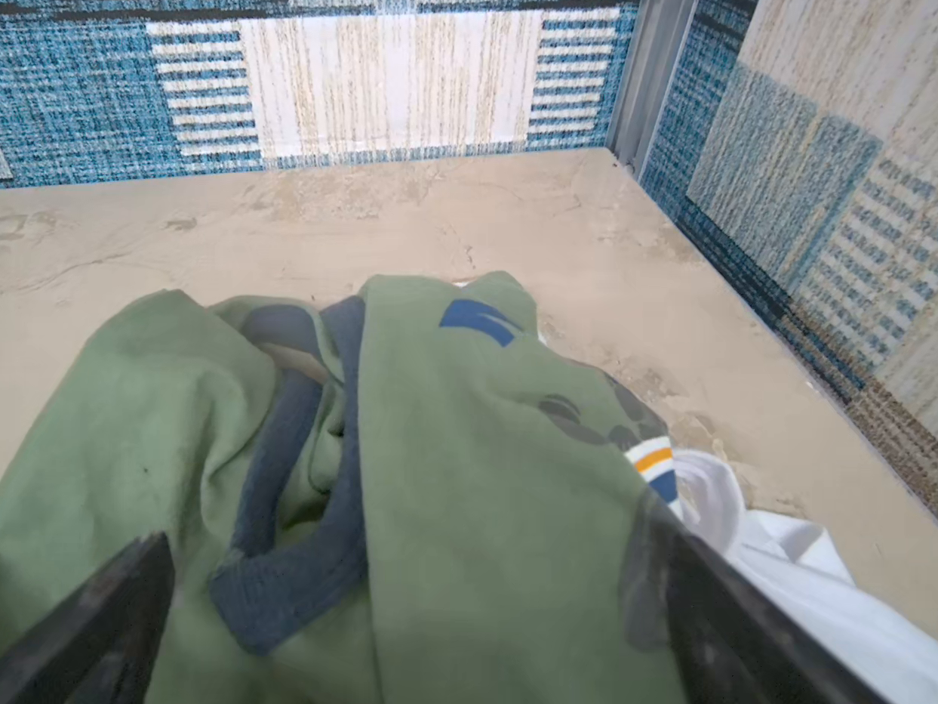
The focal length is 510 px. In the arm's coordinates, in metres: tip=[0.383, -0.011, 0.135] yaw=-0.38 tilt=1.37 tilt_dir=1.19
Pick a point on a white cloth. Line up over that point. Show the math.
White cloth: at (780, 550)
Going straight down, the gripper lands: below the image
Offset right in the image ≈ 0.151 m
Offset up in the image ≈ 0.056 m
Image right, in the arm's axes = (cos(yaw), sin(yaw)) = (cos(-0.38), sin(-0.38)) = (0.929, -0.371)
Image up, in the arm's axes = (-sin(yaw), cos(yaw)) = (0.371, 0.929)
Move = offset right · image right + offset up · image up = 0.151 · (0.929, -0.371) + 0.056 · (0.371, 0.929) = (0.161, -0.004) m
New position = tip + move = (0.383, -0.011) + (0.161, -0.004) = (0.544, -0.015) m
Distance to move = √(0.161² + (-0.004)²) = 0.161 m
Already lined up (within 0.02 m)? 0.161 ≥ 0.02, so no
